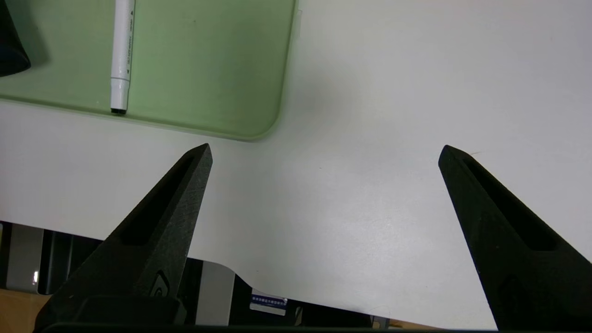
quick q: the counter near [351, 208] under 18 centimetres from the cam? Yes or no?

no

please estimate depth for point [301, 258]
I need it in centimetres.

32.9

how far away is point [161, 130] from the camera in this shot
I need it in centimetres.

33.1

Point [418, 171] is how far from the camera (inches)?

12.2

